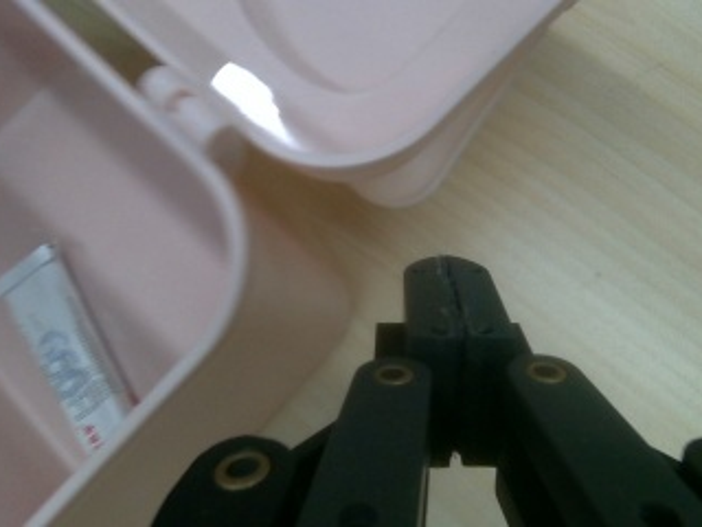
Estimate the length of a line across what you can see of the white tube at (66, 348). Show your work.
Physical span: about 3.0 cm
Edges: (39, 364), (94, 332)
Apparent span = sqrt((94 - 39)^2 + (364 - 332)^2) = 64 px
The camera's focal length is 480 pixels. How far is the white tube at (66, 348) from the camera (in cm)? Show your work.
Distance = focal length * physical span / apparent span = 480 * 3.0 / 64 = 22.5 cm
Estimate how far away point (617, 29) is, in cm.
22.2
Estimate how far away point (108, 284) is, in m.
0.228
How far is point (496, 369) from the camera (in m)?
0.079
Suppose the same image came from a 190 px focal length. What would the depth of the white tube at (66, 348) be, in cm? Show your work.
Distance = focal length * physical span / apparent span = 190 * 3.0 / 64 = 8.9 cm
